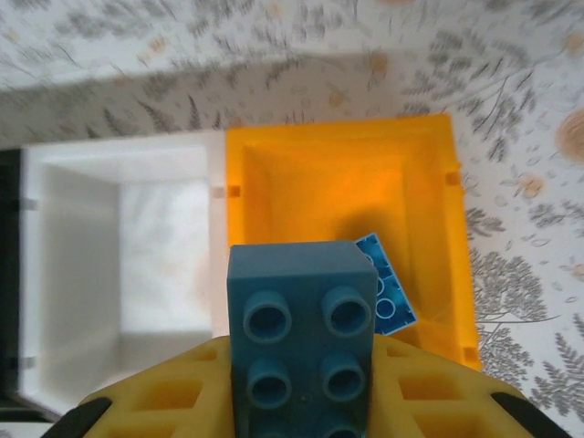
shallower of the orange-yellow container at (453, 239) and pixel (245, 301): pixel (245, 301)
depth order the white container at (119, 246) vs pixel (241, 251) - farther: the white container at (119, 246)
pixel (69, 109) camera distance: 11.5 inches
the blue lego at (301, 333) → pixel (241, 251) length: 1.0 inches
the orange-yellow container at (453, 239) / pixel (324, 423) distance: 5.3 inches
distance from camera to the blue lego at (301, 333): 3.0 inches
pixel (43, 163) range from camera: 8.3 inches
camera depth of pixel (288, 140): 7.5 inches
